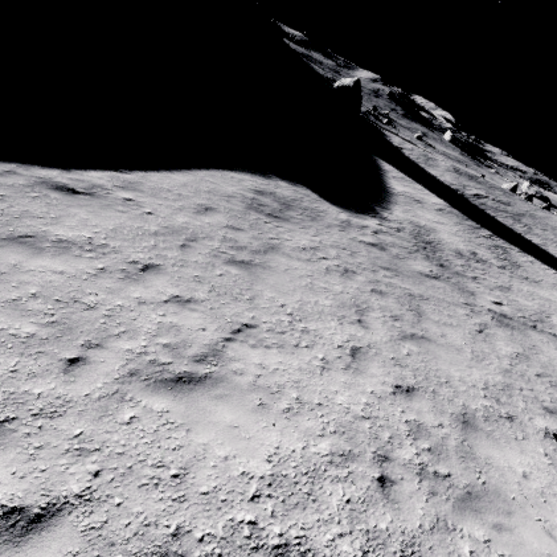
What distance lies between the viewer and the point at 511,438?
25.0ft

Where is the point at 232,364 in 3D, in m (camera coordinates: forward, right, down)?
(6.40, -0.71, 1.27)

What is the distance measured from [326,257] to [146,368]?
721cm

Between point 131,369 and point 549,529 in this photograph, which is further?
point 549,529

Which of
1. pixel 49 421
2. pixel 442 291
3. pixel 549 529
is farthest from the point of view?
pixel 442 291

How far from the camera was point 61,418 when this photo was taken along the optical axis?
15.0 ft

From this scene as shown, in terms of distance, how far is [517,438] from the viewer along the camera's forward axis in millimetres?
7708

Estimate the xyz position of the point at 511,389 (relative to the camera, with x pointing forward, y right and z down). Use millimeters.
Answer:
(9350, 4918, 2331)

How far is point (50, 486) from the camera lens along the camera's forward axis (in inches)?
155

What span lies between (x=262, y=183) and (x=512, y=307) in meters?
10.3

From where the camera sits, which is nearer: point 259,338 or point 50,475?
point 50,475

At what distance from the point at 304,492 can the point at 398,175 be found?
30.8 m

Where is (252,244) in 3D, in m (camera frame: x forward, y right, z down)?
(10.60, -0.69, -0.89)

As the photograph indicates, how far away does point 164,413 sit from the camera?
5145 mm

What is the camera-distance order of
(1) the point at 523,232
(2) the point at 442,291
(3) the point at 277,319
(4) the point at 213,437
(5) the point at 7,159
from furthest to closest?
(1) the point at 523,232, (2) the point at 442,291, (5) the point at 7,159, (3) the point at 277,319, (4) the point at 213,437

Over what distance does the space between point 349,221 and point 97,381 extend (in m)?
13.1

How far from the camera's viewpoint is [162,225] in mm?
9436

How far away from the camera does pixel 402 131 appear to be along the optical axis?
76.6 m

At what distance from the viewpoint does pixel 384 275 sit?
12.7m

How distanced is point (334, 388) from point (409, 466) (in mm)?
1485

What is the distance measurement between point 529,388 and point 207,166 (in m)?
11.6

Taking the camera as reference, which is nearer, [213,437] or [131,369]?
[213,437]

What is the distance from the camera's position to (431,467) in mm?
6066
